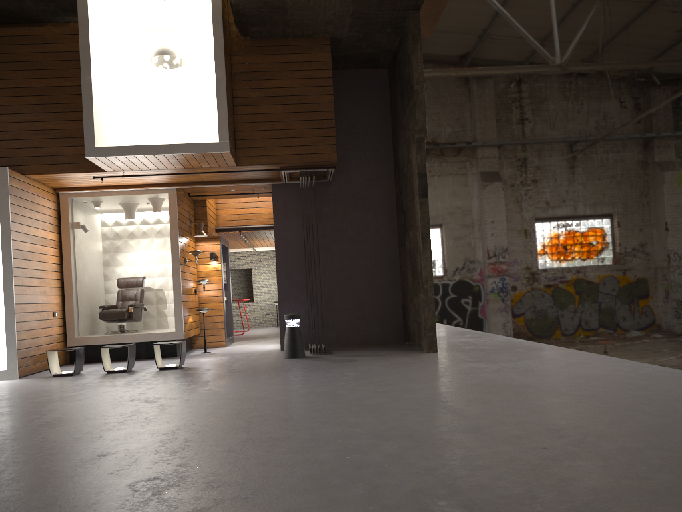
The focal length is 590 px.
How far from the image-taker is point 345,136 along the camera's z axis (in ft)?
35.6

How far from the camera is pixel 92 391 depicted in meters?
6.80

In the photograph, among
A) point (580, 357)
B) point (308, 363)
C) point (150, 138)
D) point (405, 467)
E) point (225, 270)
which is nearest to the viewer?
point (405, 467)

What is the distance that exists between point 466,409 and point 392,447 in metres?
1.20

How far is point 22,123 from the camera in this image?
29.8ft

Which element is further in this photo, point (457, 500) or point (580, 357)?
point (580, 357)

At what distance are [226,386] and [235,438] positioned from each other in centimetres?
258

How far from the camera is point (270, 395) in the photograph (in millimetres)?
5798

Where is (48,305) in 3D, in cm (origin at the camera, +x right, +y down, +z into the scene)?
(-482, 32, 973)

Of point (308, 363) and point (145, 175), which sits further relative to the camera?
point (145, 175)

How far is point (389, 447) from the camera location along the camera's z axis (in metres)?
3.62

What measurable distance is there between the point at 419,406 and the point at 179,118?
23.9ft

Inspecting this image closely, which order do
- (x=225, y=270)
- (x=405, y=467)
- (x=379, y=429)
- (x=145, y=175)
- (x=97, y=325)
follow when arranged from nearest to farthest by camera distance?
(x=405, y=467) → (x=379, y=429) → (x=145, y=175) → (x=97, y=325) → (x=225, y=270)

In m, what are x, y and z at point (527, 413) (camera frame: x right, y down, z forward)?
(1.37, 0.94, 4.33)

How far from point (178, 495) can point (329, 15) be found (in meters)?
7.68

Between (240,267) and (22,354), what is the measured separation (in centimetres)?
1148

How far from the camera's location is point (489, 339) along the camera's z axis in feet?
34.9

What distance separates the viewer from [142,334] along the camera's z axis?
1038 centimetres

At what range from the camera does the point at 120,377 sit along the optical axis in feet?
26.2

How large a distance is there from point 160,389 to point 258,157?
4.21 metres

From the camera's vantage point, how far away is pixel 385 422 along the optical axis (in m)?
4.31

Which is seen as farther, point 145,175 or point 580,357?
point 145,175

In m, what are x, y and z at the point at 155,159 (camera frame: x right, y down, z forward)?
(-2.70, -1.83, 8.57)
